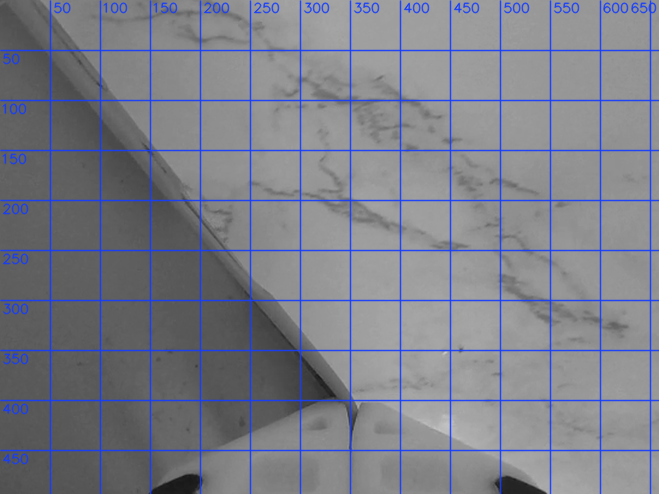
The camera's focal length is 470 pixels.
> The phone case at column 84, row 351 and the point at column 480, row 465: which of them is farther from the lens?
phone case at column 84, row 351
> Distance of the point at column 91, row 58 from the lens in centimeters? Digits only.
10.0
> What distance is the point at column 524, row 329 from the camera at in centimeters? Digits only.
10.1
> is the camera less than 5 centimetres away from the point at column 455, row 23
No
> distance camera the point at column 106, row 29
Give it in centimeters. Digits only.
9.9
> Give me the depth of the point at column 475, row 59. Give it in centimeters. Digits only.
9.2
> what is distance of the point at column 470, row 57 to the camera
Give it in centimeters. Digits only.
9.2
